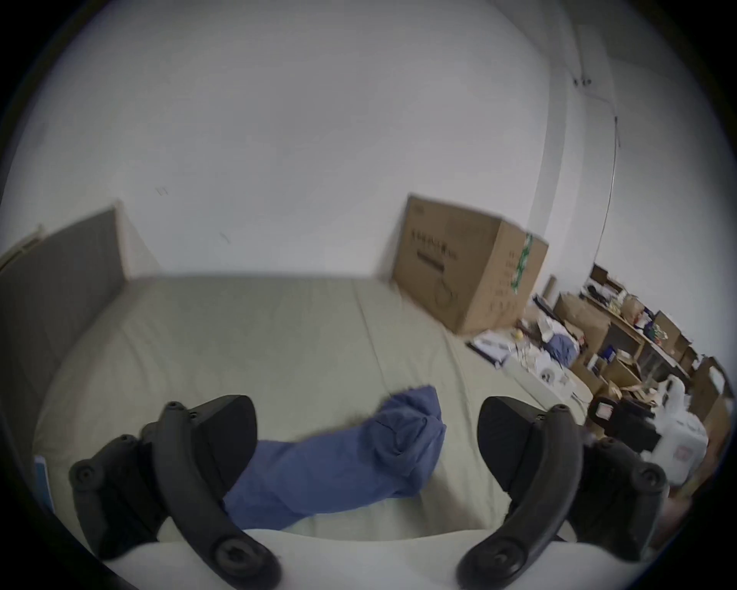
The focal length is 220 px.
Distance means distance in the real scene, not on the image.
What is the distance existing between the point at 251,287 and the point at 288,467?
2.457 ft

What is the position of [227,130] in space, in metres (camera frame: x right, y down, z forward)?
(-0.603, -0.702, 0.616)

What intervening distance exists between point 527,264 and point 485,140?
0.945 meters

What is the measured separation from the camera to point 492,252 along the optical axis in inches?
27.47

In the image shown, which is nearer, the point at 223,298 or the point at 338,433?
the point at 338,433

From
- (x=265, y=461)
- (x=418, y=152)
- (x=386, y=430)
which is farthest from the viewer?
(x=418, y=152)

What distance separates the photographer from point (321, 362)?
22.32 inches

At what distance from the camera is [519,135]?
3.750 feet

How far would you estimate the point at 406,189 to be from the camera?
1.099 m

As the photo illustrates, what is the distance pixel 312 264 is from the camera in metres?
1.094

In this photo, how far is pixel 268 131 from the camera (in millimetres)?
698

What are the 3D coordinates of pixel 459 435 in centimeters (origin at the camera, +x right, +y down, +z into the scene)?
(21.6, 33.2, 42.1)

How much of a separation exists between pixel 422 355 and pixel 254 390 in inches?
20.22

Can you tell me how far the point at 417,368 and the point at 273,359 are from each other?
0.412 meters

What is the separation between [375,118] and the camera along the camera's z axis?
2.749ft

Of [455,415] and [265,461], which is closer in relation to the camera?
[265,461]

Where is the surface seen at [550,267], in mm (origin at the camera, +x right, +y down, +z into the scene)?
(2146, -336, 1984)

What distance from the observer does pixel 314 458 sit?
0.321m

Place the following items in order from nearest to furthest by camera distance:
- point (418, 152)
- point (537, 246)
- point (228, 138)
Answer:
point (228, 138)
point (537, 246)
point (418, 152)

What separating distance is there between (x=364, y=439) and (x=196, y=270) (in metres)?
1.039

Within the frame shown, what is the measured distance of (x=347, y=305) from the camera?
888 millimetres

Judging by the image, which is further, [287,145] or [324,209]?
[324,209]

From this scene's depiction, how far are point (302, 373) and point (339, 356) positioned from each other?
12.4 centimetres
